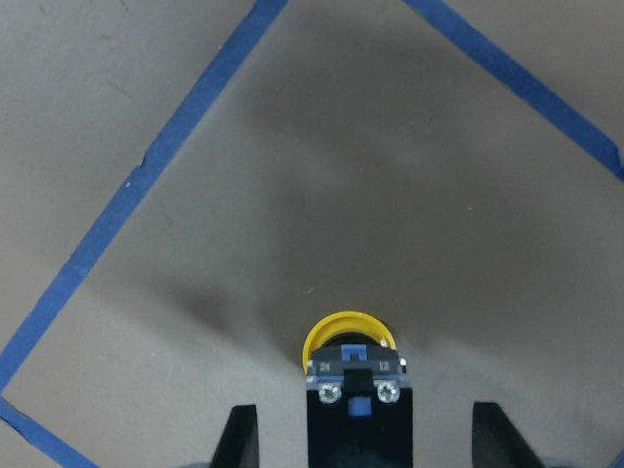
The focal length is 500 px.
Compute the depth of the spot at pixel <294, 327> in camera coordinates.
That's 8.3 inches.
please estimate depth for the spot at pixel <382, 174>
It's 8.1 inches away.
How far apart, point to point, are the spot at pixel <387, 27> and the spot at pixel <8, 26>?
It's about 5.9 inches.
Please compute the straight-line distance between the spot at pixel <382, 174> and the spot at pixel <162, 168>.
Approximately 3.5 inches.
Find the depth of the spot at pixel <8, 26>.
Estimated at 8.0 inches.
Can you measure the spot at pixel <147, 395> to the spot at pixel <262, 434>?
Close to 2.0 inches.
